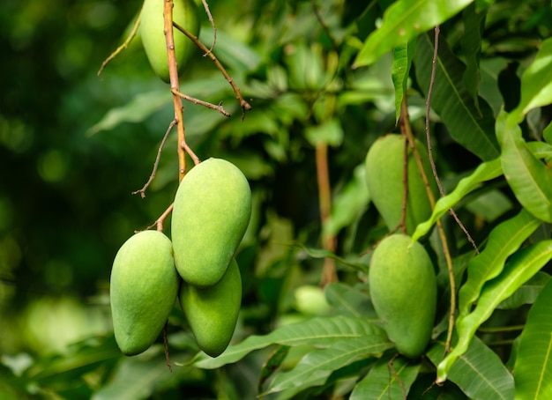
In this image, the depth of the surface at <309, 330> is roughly 120 cm.
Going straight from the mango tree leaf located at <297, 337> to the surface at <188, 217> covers 30 cm.
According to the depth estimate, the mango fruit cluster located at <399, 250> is 111 cm from the camera.
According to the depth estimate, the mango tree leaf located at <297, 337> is 120 cm from the camera.
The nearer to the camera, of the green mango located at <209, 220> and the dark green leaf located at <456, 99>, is the green mango.
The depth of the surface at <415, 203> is 118 cm.
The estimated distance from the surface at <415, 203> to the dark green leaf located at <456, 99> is 11 cm.
